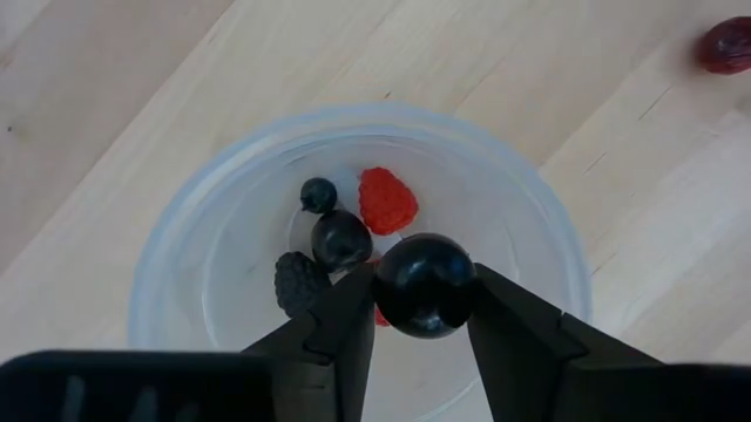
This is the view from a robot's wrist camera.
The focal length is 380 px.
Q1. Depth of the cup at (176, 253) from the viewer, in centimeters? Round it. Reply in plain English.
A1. The cup at (176, 253) has a depth from the camera of 18 centimeters.

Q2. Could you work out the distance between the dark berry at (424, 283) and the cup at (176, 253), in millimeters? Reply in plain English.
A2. Straight-line distance, the dark berry at (424, 283) to the cup at (176, 253): 135 millimeters.

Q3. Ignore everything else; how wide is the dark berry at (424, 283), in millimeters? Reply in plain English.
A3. A gripper closing on the dark berry at (424, 283) needs an opening of about 23 millimeters.

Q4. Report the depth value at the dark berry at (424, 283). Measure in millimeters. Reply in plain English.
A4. From the lens, the dark berry at (424, 283) is about 90 millimeters away.

